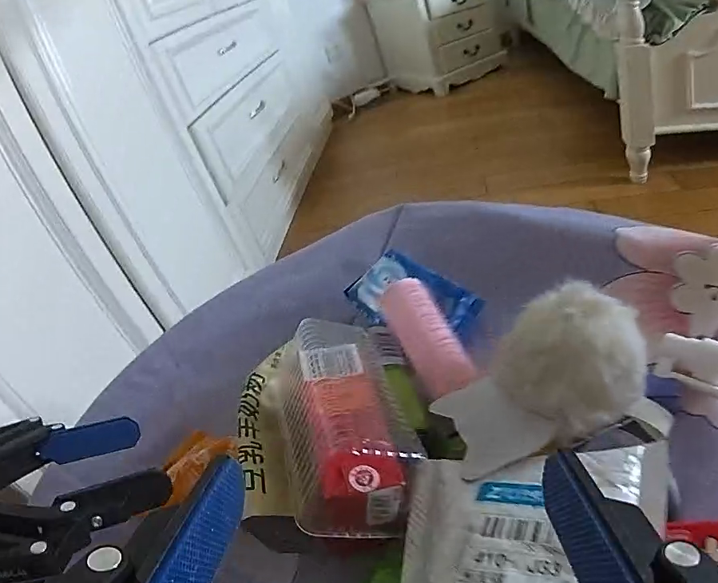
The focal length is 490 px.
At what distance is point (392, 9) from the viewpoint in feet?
7.298

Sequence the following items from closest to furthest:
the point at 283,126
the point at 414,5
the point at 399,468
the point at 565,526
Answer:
the point at 565,526, the point at 399,468, the point at 283,126, the point at 414,5

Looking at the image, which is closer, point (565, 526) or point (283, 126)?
point (565, 526)

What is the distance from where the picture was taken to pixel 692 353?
203mm

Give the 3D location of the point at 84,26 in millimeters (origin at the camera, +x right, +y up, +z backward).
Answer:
(-538, 524, -747)

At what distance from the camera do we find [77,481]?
0.284 m

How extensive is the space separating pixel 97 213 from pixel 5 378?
1.090 ft

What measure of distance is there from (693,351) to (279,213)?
150.4cm

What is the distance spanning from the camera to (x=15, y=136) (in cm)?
61.4

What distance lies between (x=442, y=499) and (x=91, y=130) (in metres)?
0.882

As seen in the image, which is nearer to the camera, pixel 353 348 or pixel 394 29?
pixel 353 348

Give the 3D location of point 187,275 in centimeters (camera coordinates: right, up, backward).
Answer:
(-37.4, 4.0, -102.8)

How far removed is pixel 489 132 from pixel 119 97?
141.5 centimetres

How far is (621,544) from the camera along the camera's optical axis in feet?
0.224

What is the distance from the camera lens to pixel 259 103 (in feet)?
5.089

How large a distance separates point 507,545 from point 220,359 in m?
0.239

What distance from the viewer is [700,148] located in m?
1.335

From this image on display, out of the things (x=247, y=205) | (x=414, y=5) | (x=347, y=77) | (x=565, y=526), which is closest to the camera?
(x=565, y=526)

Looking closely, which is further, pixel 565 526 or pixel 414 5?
pixel 414 5

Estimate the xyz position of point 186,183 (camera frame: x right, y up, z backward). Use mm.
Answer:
(-400, 254, -1074)

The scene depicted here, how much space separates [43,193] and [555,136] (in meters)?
1.633

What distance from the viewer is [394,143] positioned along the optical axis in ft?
6.677

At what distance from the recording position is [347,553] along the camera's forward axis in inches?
7.86
